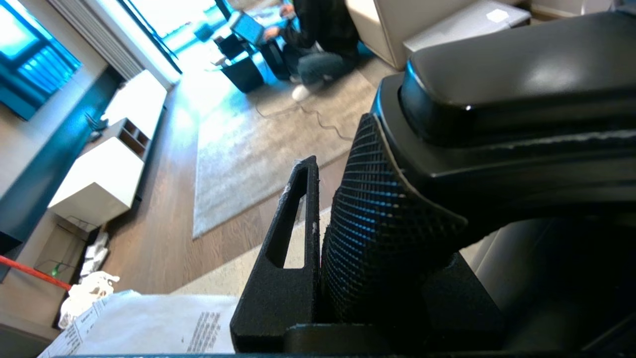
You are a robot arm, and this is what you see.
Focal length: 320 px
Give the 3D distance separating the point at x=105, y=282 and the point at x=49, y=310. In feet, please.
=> About 1.0 ft
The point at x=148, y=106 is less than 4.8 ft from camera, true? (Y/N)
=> N
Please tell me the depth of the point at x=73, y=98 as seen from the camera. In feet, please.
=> About 9.9 ft
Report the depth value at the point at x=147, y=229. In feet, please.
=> About 7.3 ft
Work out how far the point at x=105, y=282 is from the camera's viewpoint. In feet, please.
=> About 6.5 ft
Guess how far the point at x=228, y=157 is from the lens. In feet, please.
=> About 7.7 ft
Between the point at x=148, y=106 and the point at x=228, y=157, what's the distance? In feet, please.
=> About 4.9 ft
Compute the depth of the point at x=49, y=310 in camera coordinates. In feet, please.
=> About 6.2 ft
